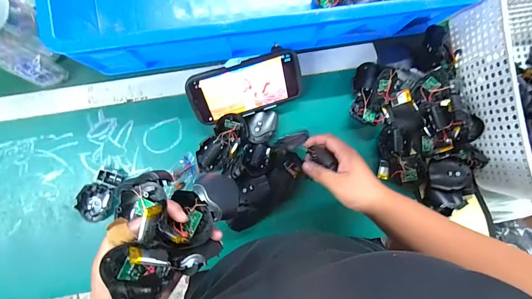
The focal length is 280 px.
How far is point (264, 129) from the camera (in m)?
0.46
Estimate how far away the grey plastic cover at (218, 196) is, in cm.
29.5
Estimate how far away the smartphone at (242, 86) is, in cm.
43.9
